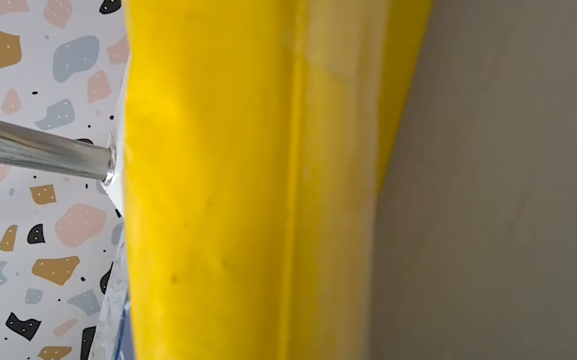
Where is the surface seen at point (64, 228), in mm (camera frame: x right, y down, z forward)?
(-287, 58, 472)

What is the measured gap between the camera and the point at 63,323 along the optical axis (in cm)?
50.5

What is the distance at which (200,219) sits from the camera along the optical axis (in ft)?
0.178

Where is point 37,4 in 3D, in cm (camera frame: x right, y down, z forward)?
(-26.5, -17.2, 39.7)

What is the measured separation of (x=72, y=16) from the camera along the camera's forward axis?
418mm

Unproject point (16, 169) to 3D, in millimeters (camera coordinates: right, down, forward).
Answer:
(-315, -12, 425)

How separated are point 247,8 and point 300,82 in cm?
1.2

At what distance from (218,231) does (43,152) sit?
10.69 inches

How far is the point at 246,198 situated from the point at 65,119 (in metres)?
0.470

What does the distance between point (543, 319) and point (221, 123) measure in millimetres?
72

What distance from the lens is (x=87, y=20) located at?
42.8 centimetres

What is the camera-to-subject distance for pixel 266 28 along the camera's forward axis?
2.10 inches

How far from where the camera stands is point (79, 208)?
1.565 feet

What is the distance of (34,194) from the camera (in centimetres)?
44.3

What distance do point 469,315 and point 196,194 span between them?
2.73 inches

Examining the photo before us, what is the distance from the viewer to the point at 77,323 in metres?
0.516

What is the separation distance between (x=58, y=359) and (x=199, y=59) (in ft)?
2.008

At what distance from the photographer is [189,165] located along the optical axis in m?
0.054
